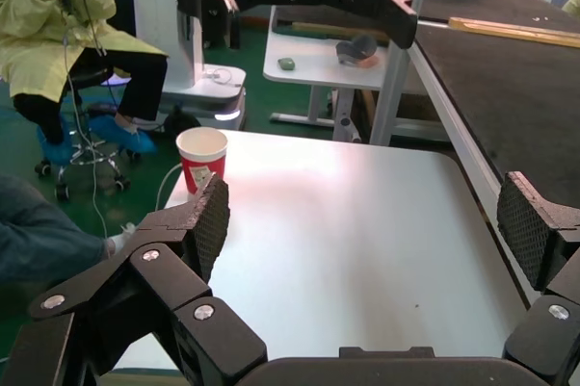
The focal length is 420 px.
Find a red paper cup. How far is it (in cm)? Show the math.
Pixel: (202, 141)
Edge pixels: (182, 164), (225, 153)
Apparent span = √((225 − 182)² + (164 − 153)²) = 44 px
Real span ≈ 7.3 cm
Depth = focal length × real span ÷ apparent span = 420 × 7.3 ÷ 44 = 69.7 cm
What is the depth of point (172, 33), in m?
1.940
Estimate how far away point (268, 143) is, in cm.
91.3
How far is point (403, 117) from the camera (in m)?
1.240
